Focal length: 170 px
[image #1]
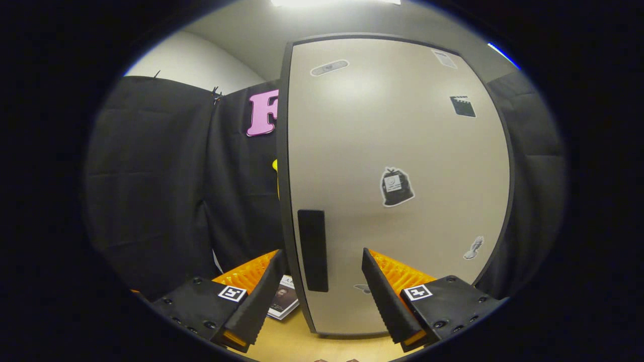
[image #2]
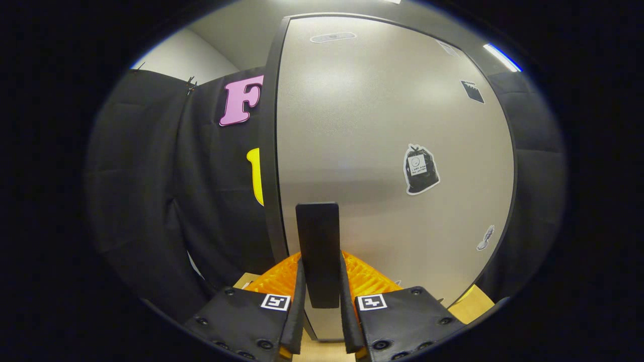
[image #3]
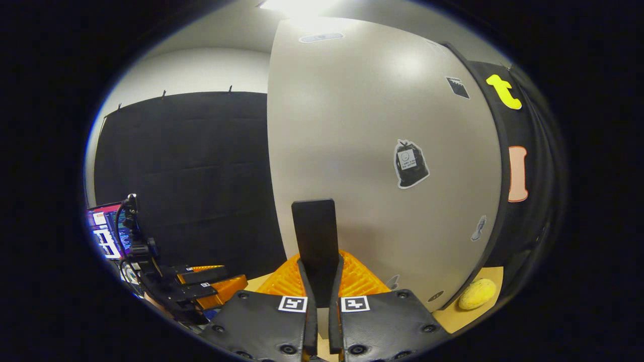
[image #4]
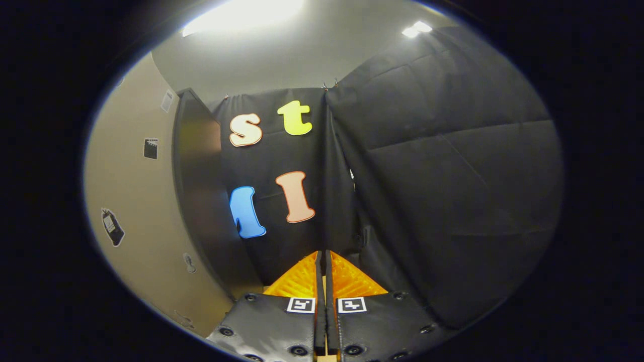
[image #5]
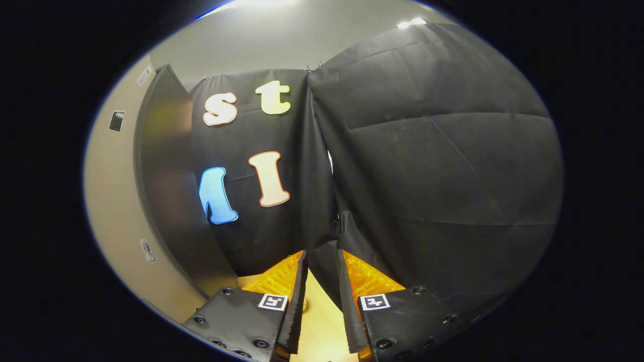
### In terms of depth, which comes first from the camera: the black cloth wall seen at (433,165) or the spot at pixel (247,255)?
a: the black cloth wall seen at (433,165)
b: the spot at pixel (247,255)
a

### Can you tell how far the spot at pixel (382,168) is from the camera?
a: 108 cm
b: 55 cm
b

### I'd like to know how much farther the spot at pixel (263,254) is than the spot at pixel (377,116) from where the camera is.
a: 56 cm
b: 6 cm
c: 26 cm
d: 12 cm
c

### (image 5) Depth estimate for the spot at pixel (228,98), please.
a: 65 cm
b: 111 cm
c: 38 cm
a

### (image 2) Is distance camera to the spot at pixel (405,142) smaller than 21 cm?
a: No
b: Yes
b

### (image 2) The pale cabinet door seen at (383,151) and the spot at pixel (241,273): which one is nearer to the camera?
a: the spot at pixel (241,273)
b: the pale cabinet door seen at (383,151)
b

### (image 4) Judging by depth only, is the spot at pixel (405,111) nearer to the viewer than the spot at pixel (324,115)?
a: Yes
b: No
a

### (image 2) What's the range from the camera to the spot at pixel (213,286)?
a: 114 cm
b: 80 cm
b

